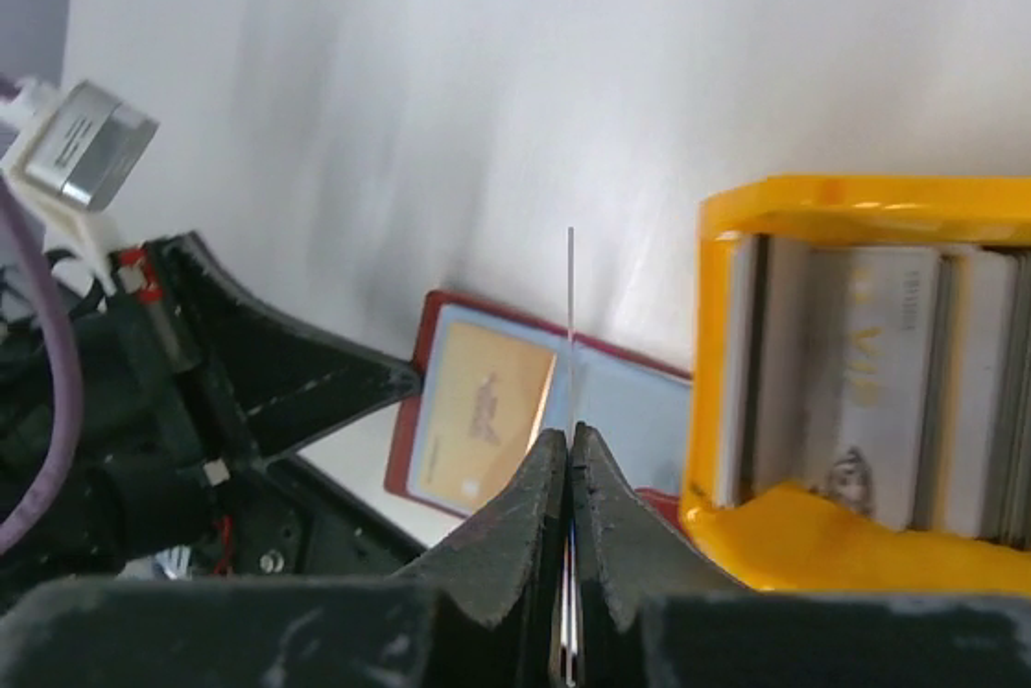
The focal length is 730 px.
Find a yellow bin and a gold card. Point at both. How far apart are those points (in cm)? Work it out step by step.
Yellow bin: at (788, 539), depth ≈ 22.5 cm
Gold card: at (493, 375), depth ≈ 34.0 cm
Difference across the image ≈ 11.7 cm
Depth difference = 34.0 − 22.5 = 11.5 cm
Distance = √(difference across the image² + depth difference²) = √(11.7² + 11.5²) = 16.4 cm
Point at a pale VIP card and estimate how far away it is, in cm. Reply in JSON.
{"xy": [871, 476], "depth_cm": 23.4}
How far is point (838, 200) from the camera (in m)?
0.185
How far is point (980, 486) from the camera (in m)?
0.212
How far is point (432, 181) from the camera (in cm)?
35.6
